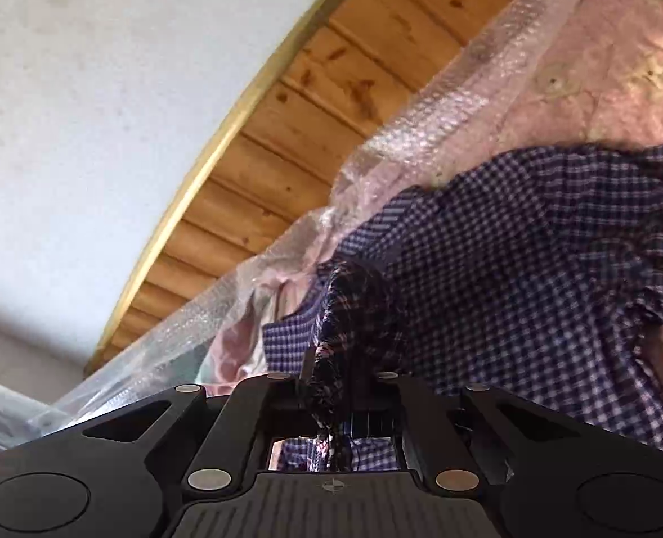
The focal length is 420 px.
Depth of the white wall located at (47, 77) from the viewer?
Maybe 45cm.
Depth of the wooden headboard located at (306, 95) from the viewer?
Maybe 50cm.
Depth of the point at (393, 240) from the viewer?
Maybe 45cm.
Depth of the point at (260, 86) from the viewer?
Maybe 49cm.
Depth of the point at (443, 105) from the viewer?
Maybe 47cm.
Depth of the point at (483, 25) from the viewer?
Maybe 43cm.
